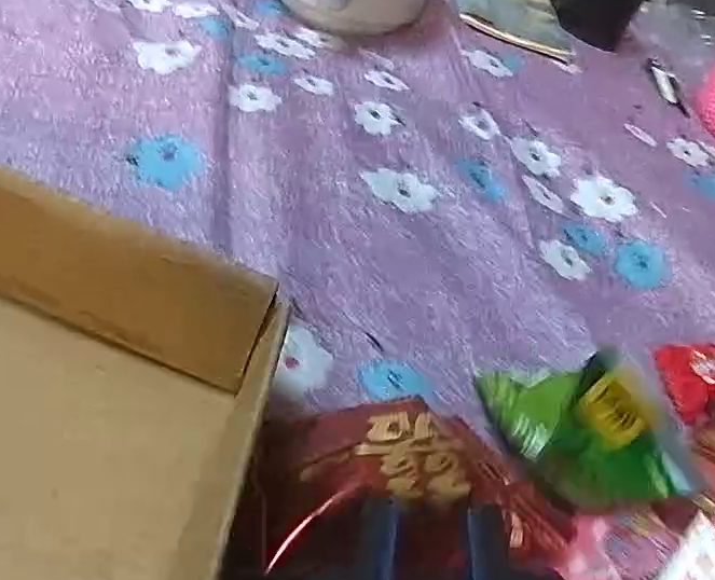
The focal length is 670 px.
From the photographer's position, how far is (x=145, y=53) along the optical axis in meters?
0.24

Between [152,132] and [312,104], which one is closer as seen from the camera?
[152,132]

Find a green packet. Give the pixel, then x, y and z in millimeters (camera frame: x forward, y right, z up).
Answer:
(582, 439), at (152, 54, -36)

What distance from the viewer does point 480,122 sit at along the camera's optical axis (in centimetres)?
28.0

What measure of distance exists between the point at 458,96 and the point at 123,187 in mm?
163

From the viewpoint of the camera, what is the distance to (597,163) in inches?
10.97

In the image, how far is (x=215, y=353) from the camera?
15.0 cm

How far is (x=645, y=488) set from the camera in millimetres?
148

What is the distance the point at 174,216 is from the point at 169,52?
0.307ft

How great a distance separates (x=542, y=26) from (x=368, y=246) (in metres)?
0.28

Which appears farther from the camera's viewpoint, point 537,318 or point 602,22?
point 602,22

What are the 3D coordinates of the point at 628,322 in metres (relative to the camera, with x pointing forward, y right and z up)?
(0.229, 0.099, -0.011)

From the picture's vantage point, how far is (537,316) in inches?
8.35

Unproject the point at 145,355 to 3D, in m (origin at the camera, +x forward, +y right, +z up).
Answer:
(0.154, -0.051, -0.015)

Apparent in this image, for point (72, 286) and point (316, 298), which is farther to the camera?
point (316, 298)

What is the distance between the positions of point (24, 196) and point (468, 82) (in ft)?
0.73

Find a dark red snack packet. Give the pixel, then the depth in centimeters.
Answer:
(410, 471), 13.8 centimeters

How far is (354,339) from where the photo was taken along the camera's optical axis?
0.601 feet

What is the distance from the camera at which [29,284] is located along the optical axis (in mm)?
148
